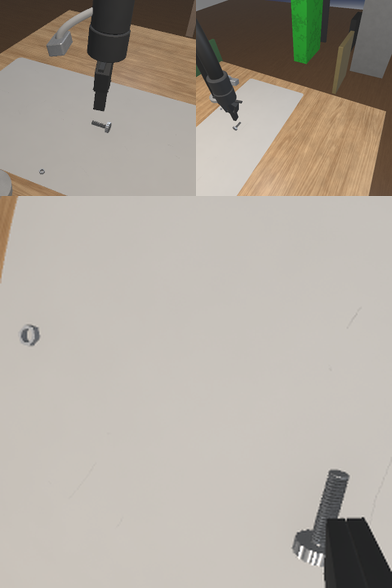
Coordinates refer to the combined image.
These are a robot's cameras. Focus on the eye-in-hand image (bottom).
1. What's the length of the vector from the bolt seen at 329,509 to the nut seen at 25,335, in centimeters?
I'd say 17.2 cm.
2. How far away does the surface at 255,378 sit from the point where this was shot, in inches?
It's about 7.6 in away.
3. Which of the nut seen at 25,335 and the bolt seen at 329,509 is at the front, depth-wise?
The bolt, by the look of it.
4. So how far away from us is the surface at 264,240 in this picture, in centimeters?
Maybe 18.3 cm.
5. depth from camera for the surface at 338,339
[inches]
Roughly 7.2 in from the viewpoint.
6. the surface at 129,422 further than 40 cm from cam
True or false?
False.
